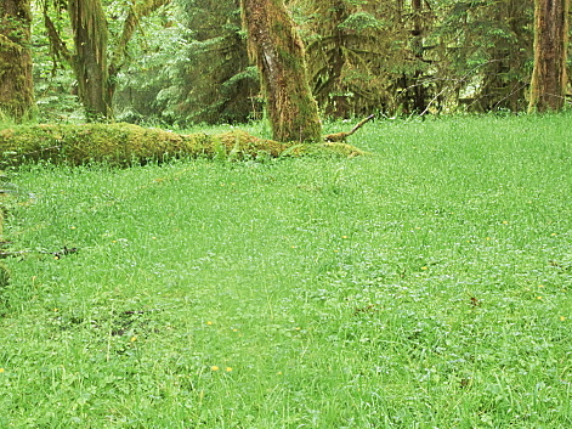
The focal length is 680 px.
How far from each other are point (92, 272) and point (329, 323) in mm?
2266

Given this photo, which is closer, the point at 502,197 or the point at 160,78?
the point at 502,197

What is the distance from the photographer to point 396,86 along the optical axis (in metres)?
22.4

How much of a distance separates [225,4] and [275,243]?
13.7 m

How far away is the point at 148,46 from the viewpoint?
19409 mm

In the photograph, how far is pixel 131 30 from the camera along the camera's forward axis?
47.9 ft

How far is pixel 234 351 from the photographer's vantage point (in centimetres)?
452

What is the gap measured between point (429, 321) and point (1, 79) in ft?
39.0

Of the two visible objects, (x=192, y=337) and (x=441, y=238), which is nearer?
(x=192, y=337)

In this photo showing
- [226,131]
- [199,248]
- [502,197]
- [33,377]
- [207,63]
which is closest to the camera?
[33,377]

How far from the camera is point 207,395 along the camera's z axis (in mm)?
3984

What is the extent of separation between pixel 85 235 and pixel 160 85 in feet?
55.9

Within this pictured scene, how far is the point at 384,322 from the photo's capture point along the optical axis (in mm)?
4943

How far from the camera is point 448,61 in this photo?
20.5m

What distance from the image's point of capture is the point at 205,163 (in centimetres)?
1141

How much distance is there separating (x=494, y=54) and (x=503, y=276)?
50.0ft

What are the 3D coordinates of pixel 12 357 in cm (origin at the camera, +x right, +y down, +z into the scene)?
(-180, 95, 430)

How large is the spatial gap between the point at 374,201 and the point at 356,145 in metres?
4.68

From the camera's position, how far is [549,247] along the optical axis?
6.62 metres

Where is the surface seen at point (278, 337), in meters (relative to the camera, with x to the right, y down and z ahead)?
(-0.07, 0.85, 4.78)

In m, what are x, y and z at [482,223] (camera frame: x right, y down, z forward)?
(2.03, 0.08, 7.62)

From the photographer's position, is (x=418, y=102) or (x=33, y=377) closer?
(x=33, y=377)

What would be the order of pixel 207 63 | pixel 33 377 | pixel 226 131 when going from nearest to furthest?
1. pixel 33 377
2. pixel 226 131
3. pixel 207 63
